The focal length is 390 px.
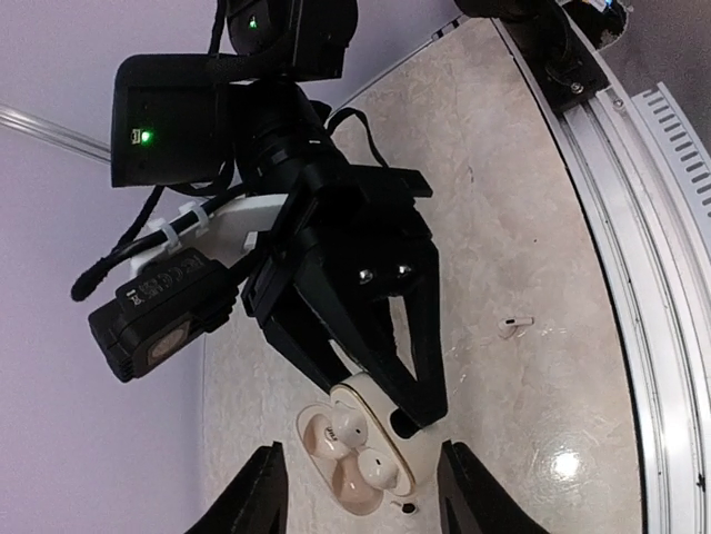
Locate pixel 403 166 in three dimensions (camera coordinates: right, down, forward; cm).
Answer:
(5.9, -12.7, 47.9)

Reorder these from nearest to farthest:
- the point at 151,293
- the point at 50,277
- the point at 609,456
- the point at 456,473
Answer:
the point at 456,473 < the point at 151,293 < the point at 609,456 < the point at 50,277

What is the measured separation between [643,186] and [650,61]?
0.454 ft

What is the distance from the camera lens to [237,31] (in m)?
0.19

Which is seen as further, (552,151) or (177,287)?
(552,151)

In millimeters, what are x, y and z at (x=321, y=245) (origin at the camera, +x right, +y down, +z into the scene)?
(-13, -8, 144)

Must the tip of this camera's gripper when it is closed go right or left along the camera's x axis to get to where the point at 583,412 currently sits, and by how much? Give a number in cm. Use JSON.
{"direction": "right", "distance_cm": 17.9}

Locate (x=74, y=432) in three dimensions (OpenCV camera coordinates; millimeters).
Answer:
(-497, 290, 526)

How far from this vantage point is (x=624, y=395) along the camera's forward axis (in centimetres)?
24.0

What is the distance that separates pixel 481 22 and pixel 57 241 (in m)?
0.82

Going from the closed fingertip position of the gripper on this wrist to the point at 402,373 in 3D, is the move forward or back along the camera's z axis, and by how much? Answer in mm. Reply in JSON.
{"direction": "forward", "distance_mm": 50}

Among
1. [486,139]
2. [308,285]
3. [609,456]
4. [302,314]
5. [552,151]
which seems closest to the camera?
[308,285]

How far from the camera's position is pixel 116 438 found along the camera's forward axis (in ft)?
1.90

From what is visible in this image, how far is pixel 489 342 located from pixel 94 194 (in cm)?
79.7

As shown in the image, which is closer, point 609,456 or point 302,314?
point 302,314

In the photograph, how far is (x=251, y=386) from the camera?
590 mm

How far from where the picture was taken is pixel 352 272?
0.15 metres

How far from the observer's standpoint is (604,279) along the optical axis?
0.909ft

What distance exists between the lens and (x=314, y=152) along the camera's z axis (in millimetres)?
188

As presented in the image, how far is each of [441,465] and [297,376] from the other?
1.464 ft

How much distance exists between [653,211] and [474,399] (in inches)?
8.97

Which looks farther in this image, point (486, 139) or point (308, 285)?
point (486, 139)

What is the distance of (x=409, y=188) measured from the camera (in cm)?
16.7

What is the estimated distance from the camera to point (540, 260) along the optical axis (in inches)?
12.75

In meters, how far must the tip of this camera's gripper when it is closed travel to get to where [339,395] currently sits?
0.05

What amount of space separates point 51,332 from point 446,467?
745 mm

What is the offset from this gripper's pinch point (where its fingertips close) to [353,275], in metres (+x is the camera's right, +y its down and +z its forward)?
(-0.002, -0.048, 0.052)
